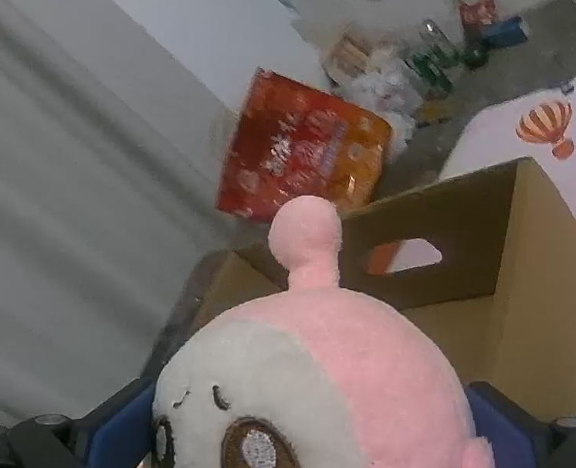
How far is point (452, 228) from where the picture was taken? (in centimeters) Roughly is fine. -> I'd say 40 cm.
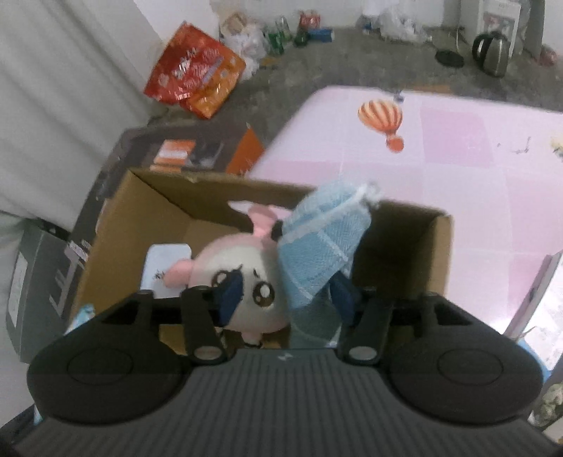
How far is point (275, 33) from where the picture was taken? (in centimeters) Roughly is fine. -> I'd say 120 cm.
